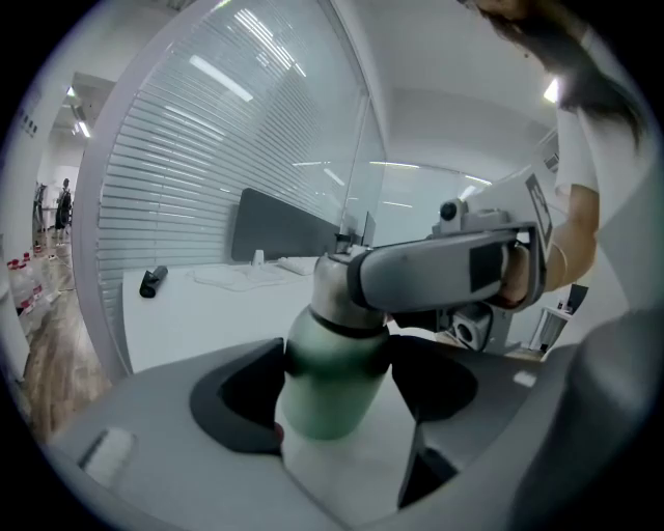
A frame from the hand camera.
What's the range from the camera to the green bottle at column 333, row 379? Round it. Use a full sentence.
The camera sees the green bottle at column 333, row 379 at a depth of 8 centimetres.
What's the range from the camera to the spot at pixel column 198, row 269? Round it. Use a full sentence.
The camera sees the spot at pixel column 198, row 269 at a depth of 34 centimetres.
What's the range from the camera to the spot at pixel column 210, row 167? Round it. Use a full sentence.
The camera sees the spot at pixel column 210, row 167 at a depth of 32 centimetres.
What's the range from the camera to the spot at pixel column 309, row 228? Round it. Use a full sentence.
The camera sees the spot at pixel column 309, row 228 at a depth of 77 centimetres.
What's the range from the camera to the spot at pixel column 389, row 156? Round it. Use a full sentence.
The camera sees the spot at pixel column 389, row 156 at a depth of 203 centimetres.
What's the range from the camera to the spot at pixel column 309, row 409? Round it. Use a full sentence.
The camera sees the spot at pixel column 309, row 409 at a depth of 9 centimetres.
